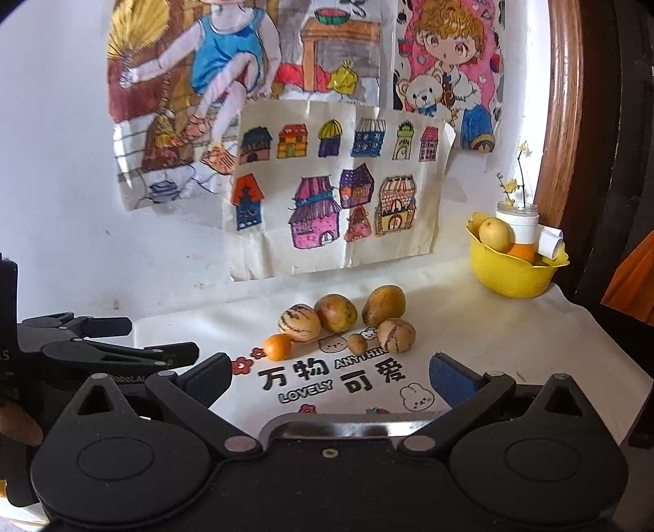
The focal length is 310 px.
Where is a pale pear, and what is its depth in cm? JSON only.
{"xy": [496, 234], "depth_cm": 43.3}
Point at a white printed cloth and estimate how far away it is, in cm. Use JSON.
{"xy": [511, 340], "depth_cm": 40.7}
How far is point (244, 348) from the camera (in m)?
0.393
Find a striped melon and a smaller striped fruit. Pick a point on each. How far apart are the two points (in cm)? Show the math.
Striped melon: pixel (299, 322), depth: about 38.0 cm
Smaller striped fruit: pixel (395, 334), depth: about 37.6 cm
Gap in the image plane: about 12.2 cm
Depth gap = 38.0 - 37.6 = 0.4 cm
Total distance = sqrt(gap in the image plane^2 + depth gap^2) = sqrt(12.2^2 + 0.4^2) = 12.2 cm
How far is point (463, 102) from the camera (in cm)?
43.3
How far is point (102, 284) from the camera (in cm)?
37.8
